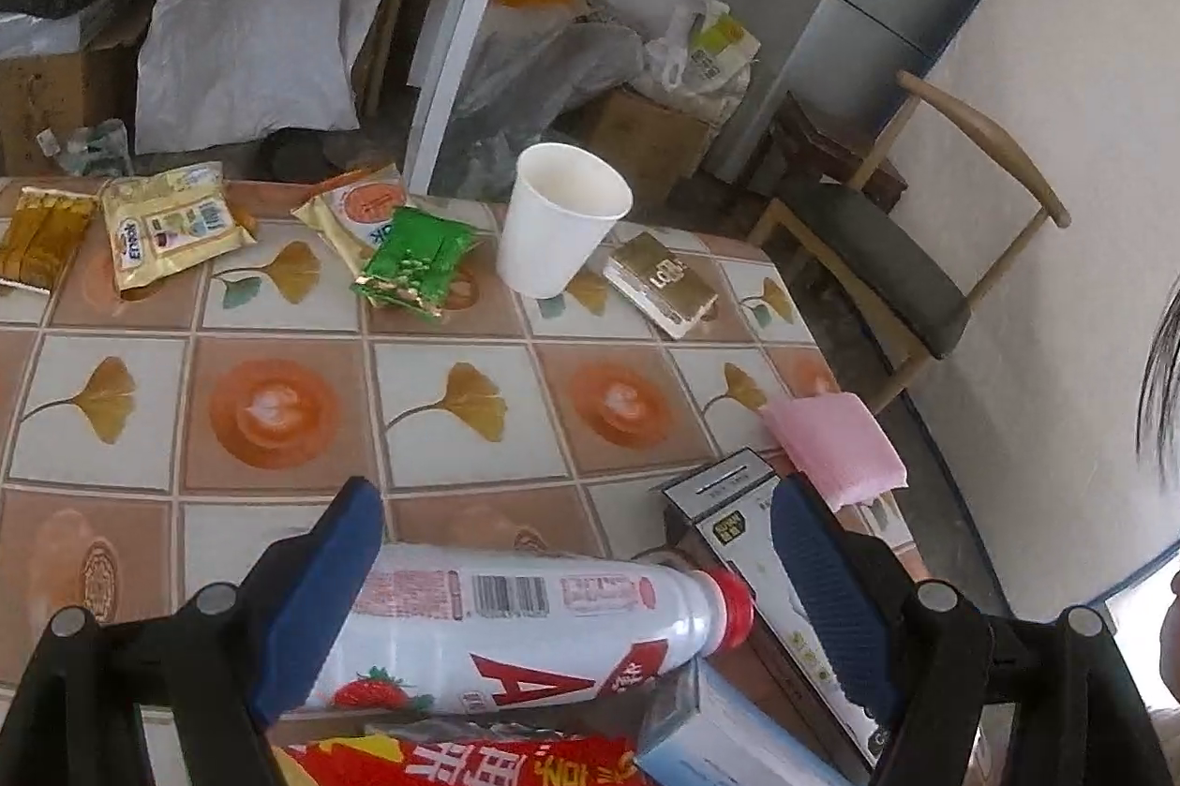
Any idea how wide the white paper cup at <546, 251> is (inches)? roughly 2.5 in
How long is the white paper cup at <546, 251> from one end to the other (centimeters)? roughly 10.0 cm
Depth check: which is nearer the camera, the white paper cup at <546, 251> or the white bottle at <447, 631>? the white bottle
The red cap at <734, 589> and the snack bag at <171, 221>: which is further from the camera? the snack bag
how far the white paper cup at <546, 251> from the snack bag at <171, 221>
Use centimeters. roughly 23.5 cm
